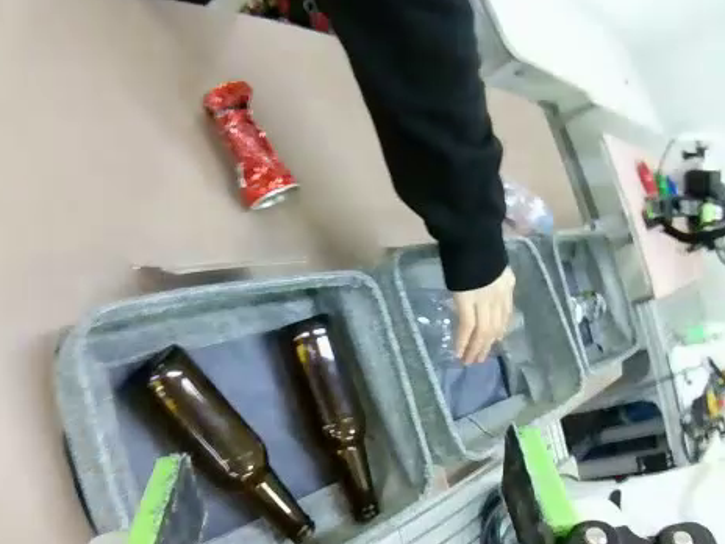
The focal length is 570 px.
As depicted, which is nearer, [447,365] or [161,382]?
[161,382]

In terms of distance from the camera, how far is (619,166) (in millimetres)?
1866

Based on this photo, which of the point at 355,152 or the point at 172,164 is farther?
the point at 355,152

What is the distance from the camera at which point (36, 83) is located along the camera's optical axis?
0.423 meters

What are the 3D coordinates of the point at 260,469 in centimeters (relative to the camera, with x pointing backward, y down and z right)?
(-41.6, 15.3, -7.9)

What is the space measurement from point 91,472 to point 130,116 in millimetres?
321

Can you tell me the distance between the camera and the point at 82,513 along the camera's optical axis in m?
0.353

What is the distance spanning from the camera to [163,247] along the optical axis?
47.1 centimetres

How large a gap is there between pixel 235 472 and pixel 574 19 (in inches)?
79.34

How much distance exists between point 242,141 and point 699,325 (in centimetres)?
244.9

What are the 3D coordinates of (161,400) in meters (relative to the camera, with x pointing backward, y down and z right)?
(-0.385, 0.093, -0.145)

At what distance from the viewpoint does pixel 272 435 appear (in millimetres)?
486

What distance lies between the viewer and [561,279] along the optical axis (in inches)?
30.99

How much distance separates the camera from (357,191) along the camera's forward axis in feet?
2.189

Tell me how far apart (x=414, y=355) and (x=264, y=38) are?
1.358 feet

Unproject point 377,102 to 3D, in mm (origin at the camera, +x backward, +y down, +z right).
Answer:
(-454, -140, 13)

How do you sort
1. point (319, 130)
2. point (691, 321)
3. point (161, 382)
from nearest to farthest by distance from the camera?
point (161, 382), point (319, 130), point (691, 321)

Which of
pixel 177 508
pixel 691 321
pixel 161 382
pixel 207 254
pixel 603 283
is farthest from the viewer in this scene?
pixel 691 321

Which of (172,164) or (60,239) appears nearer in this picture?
(60,239)

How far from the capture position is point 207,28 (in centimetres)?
58.1

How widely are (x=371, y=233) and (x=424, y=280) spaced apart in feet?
0.294

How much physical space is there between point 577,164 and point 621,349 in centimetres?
275.2

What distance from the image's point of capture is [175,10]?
55.7cm
